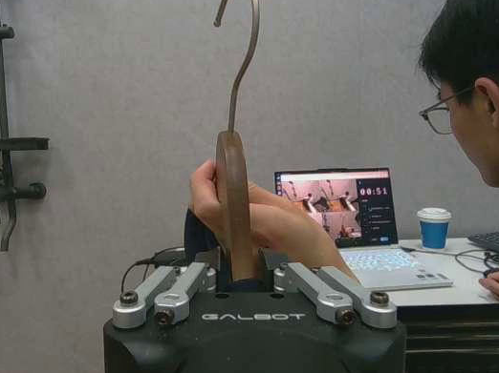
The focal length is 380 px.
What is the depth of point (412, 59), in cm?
122.5
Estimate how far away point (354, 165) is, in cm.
125.7
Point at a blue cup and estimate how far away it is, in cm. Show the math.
Location: (433, 218)
Endpoints: (434, 208), (434, 248)
Size in pixels = 248 − 208 = 40 px
True size ≈ 11.7 cm
Distance from the camera = focal length × true size ÷ size in pixels = 380 × 11.7 ÷ 40 = 111.2 cm
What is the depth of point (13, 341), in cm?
134.1
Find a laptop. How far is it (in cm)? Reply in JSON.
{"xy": [348, 200], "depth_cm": 108.2}
